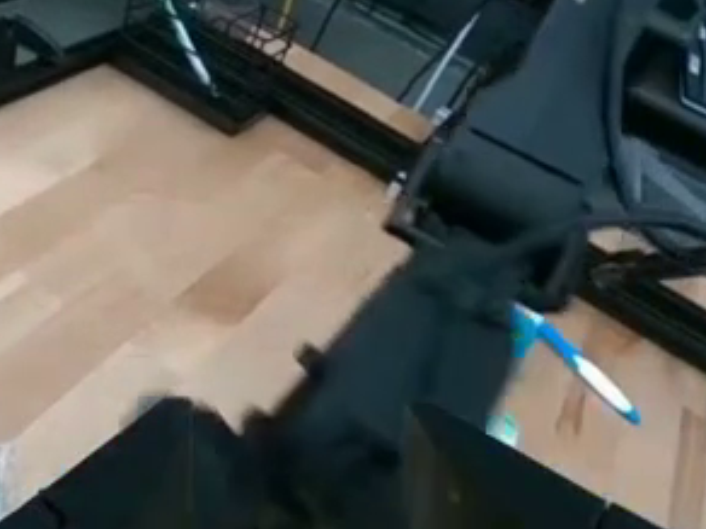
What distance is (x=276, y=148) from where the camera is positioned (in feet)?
2.518

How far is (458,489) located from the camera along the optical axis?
86mm

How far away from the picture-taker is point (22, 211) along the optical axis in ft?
1.820

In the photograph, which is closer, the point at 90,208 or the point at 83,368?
the point at 83,368

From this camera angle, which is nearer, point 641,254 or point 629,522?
point 629,522

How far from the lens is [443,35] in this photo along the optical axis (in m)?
3.600

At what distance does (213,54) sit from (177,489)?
0.769 m

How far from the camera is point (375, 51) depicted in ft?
10.742

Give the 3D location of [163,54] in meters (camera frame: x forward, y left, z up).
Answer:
(0.772, 0.192, 0.211)

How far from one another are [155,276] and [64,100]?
0.754 feet

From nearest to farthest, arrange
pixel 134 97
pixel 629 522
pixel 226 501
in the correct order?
pixel 629 522 → pixel 226 501 → pixel 134 97

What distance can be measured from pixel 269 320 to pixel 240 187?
0.532 ft

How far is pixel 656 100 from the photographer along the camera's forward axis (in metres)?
1.105

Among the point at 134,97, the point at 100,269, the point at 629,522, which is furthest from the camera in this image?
the point at 134,97

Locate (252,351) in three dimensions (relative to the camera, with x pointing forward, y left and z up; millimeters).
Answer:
(547, 72, -62)

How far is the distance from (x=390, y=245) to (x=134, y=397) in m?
0.311

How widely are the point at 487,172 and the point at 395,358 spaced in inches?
4.02

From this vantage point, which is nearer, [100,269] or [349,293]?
[100,269]

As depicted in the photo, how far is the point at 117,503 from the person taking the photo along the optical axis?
0.227 ft

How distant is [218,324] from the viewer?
554 mm

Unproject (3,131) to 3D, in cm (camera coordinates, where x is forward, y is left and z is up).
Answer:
(61.5, 28.9, 11.1)

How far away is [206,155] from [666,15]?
0.681 m

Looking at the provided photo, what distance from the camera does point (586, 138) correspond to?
0.367 metres
